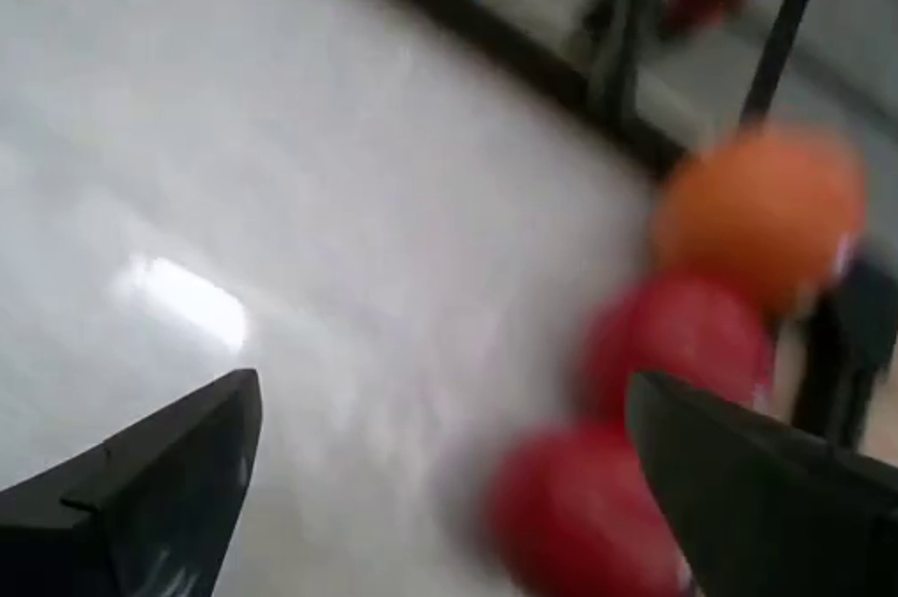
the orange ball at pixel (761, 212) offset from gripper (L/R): Right: 13.8 centimetres.
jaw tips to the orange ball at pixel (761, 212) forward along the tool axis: 12.8 centimetres.
